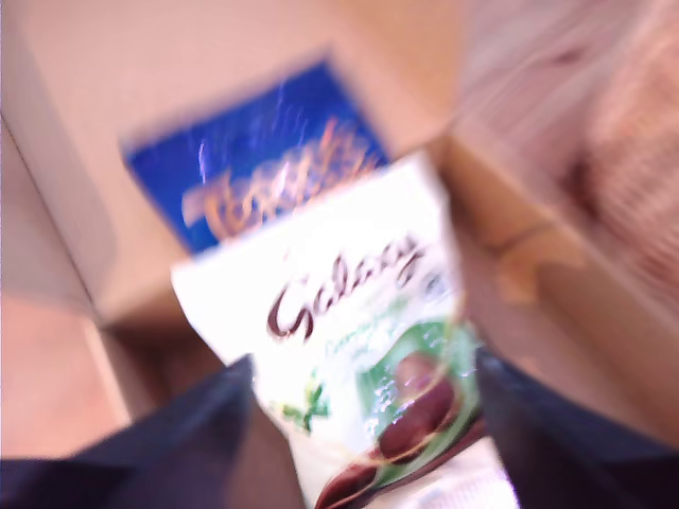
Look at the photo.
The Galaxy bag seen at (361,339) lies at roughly 0.202 metres from the camera.
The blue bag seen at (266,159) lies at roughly 0.216 metres from the camera.
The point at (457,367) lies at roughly 0.210 metres from the camera.
